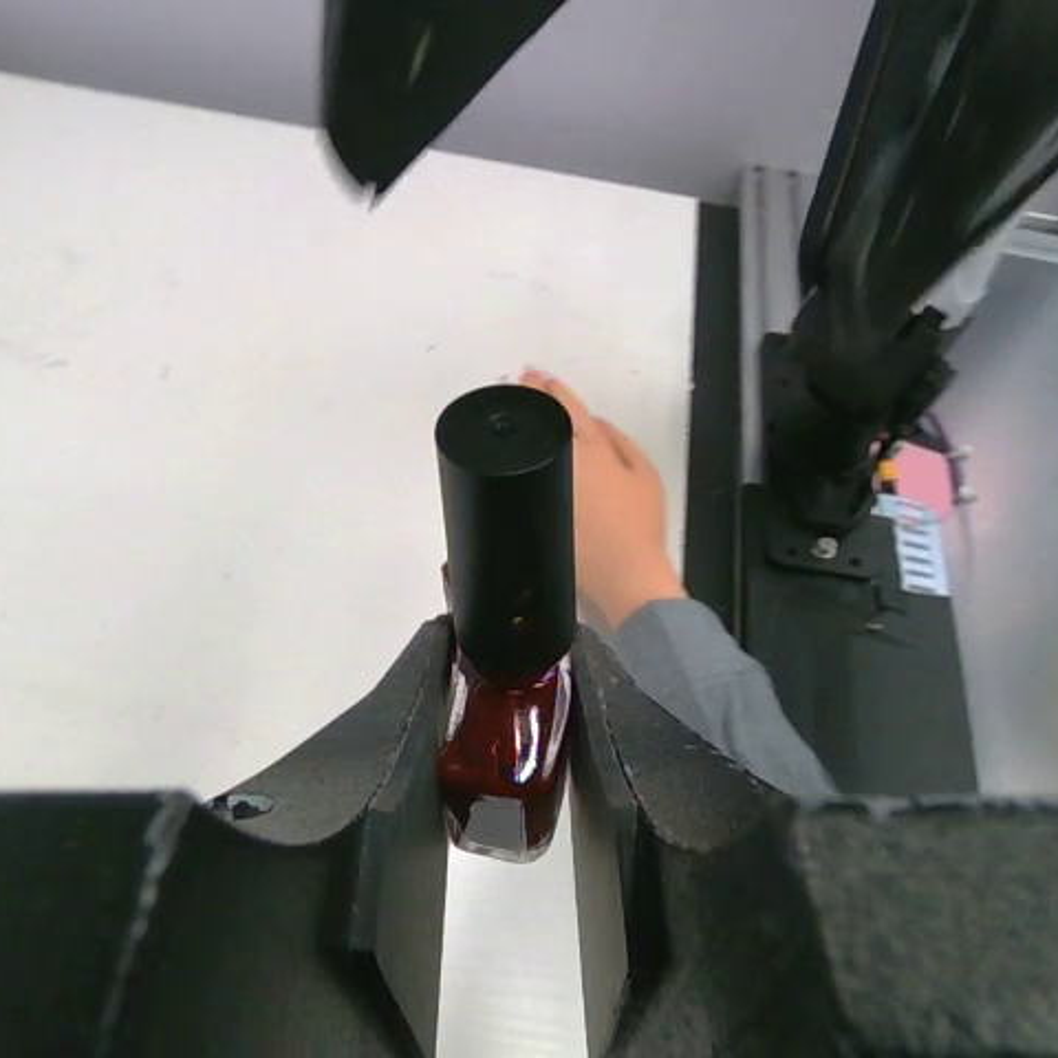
I'm curious how wide the small dark red bottle at (505, 435) is. Give it in inches. Answer in JSON.
Answer:
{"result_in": 0.6}
Work out how far the small dark red bottle at (505, 435) is from the camera's viewpoint. Give it in inches. Answer in JSON.
Answer:
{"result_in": 3.6}
